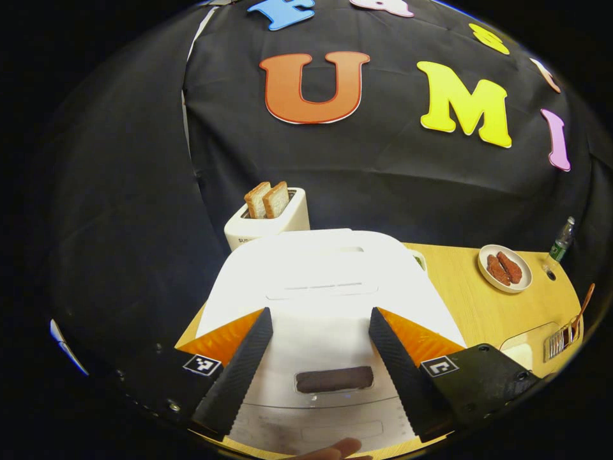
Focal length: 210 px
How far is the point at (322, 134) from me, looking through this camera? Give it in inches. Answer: About 19.2 in.
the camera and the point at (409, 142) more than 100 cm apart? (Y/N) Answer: N.
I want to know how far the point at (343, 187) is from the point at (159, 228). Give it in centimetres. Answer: About 57.5 cm.
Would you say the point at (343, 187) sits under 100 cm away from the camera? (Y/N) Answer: Y.
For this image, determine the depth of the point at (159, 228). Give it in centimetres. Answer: About 51.2 cm.
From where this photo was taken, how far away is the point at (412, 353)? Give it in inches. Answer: About 2.9 in.
